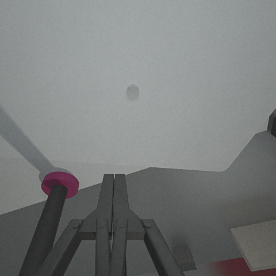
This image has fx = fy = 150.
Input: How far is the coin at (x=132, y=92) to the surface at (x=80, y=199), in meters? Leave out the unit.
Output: 1.719
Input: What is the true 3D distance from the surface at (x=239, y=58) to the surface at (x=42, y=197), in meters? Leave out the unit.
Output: 0.540
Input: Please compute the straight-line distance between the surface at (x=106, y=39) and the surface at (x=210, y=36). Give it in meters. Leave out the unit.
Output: 0.149
